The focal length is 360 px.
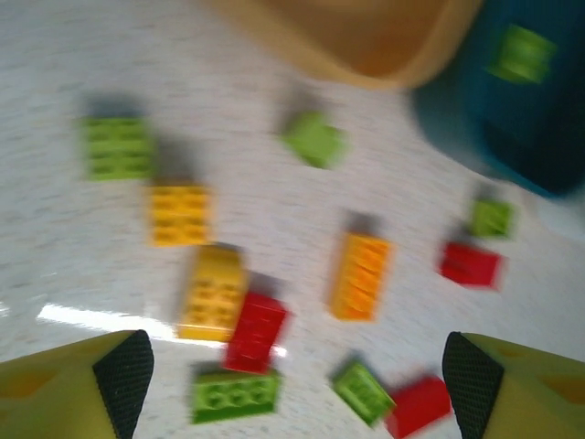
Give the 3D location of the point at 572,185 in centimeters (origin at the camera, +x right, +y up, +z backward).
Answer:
(21.4, 2.6, -26.8)

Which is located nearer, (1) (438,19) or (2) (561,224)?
(1) (438,19)

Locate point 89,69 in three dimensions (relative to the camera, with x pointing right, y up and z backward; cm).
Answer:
(-10.7, 7.8, -18.5)

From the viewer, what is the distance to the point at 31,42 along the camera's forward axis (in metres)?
0.174

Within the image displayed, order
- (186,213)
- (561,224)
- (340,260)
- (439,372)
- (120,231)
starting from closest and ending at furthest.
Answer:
(186,213) < (120,231) < (340,260) < (561,224) < (439,372)

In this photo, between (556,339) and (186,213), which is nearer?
(186,213)

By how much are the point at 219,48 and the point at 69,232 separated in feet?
0.446

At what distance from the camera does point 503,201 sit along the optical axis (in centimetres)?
33.0

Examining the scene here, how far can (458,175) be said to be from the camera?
0.991ft

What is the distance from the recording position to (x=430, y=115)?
23.7 cm

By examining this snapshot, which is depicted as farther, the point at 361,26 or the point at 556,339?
the point at 556,339

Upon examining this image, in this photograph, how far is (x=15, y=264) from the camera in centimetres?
19.1

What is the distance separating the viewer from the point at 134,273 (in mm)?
217

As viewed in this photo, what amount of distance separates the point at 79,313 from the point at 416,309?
262mm

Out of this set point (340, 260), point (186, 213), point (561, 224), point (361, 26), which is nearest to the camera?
point (186, 213)

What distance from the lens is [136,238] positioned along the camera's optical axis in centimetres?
21.3

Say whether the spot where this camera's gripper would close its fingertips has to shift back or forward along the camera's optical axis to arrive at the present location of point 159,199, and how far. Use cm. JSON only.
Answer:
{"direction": "forward", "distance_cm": 8.3}

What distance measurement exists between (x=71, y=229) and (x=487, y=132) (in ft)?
1.040

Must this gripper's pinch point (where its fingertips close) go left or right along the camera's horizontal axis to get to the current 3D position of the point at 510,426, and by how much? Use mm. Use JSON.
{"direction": "right", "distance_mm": 40}

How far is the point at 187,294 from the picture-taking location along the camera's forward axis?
21.7 centimetres

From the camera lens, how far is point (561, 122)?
29.6 centimetres

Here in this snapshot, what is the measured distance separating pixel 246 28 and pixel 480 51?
131mm

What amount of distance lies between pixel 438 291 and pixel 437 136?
0.148 metres

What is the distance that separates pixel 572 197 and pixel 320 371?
23.5 cm

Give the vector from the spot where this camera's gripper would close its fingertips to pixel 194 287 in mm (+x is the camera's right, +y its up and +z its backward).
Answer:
(-60, -7, -120)

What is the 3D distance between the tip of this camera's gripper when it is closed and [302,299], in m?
0.177

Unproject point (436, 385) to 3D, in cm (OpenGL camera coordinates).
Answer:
(13.6, -15.7, -33.2)
